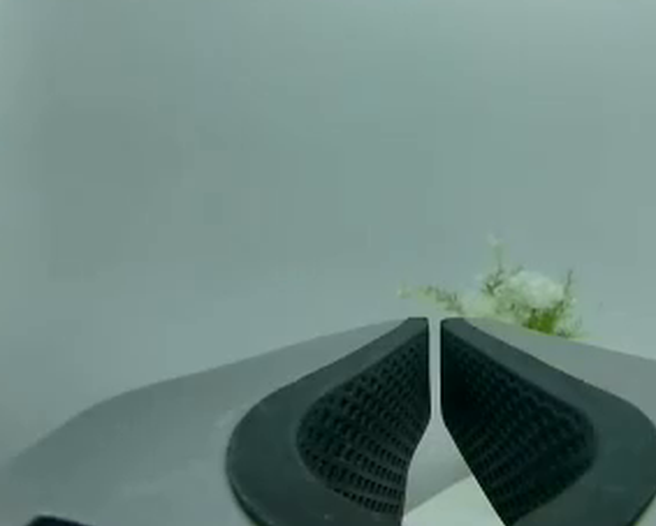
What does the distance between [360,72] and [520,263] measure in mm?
423

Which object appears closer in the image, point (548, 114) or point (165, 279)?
point (548, 114)

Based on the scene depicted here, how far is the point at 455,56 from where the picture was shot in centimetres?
49.6

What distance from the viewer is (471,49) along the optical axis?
48.8 centimetres

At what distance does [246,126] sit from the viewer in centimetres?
58.3

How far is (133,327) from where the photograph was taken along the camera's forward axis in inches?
26.26

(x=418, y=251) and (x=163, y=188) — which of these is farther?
(x=163, y=188)

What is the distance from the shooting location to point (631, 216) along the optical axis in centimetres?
46.8

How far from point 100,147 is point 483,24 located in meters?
0.78

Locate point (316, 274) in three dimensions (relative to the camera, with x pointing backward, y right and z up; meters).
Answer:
(-0.585, -0.019, -0.019)

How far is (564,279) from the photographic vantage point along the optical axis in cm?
50.8

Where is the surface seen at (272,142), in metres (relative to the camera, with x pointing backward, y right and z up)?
(-0.577, -0.100, 0.197)

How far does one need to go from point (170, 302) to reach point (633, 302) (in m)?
0.81

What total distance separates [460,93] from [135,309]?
697mm

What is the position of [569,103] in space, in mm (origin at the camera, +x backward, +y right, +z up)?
(-464, 414, 261)

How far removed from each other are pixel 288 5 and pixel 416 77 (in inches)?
11.30

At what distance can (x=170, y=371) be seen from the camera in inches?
25.98

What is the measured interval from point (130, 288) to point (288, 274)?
0.31 meters

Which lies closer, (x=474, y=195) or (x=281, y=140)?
(x=474, y=195)

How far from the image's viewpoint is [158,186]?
628 millimetres

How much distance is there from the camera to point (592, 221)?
1.591 feet
